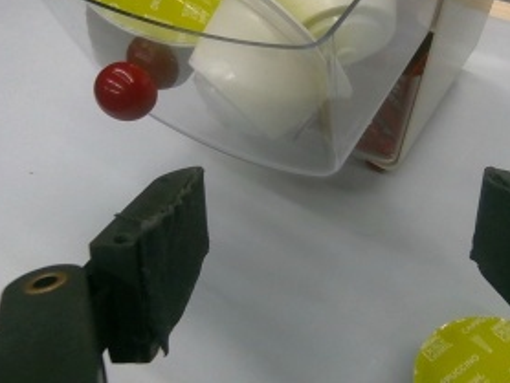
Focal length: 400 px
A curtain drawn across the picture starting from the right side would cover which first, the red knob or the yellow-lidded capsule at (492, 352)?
the yellow-lidded capsule
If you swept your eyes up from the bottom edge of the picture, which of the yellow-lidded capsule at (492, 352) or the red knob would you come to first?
the yellow-lidded capsule
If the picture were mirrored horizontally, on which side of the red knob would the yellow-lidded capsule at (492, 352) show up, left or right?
left
